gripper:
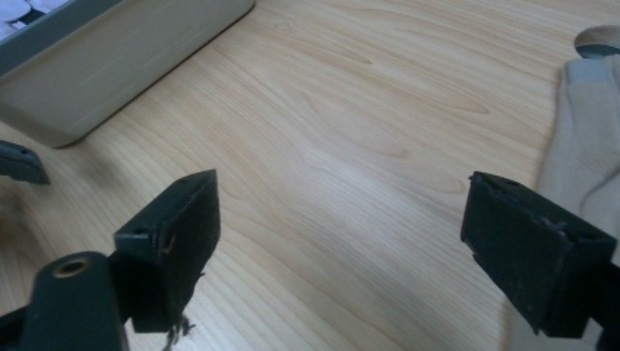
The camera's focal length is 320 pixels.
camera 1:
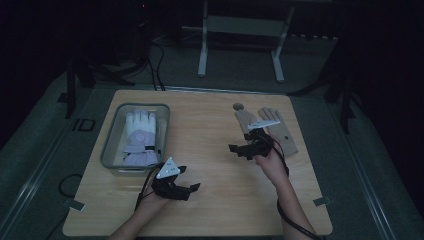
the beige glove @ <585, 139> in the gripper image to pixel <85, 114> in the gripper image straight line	355 mm
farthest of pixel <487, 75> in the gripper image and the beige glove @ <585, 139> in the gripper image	pixel <487, 75> in the gripper image
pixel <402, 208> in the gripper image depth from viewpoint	195 mm
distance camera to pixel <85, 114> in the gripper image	259 mm
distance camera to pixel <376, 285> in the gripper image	174 mm
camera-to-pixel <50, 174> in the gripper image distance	256 mm
